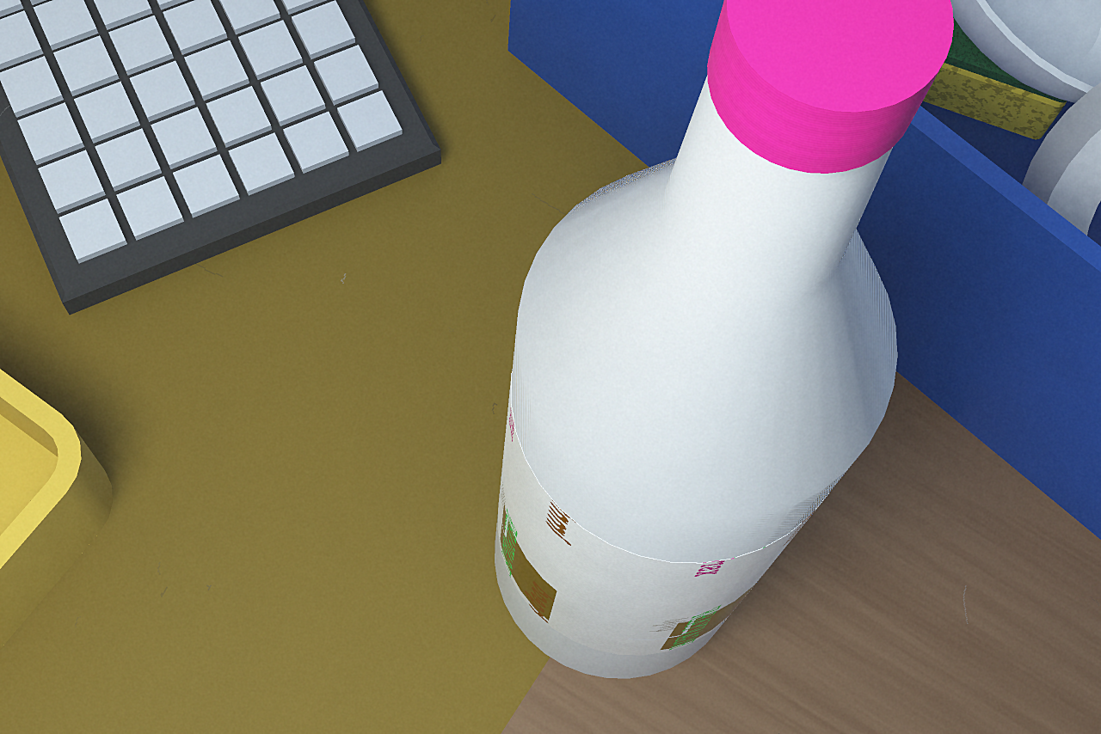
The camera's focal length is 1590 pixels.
Question: How distant is the bottle at pixel <709, 339> from the spot at <674, 130>, in centimetres? A rough figure will do. Number only.
Answer: 25

Question: Could you check which is nearer to the camera, the spot at <519, 413> or the bottle at pixel <709, 339>?
Answer: bottle at pixel <709, 339>

Question: The spot at <519, 413> from the spot at <98, 35>, distance, in centimetres? A rough figure will do. Number only.
Answer: 27

Question: From where this photo was taken, how far away is the spot at <918, 504>, in centimetres? A rough figure will do. Number only.
Answer: 50

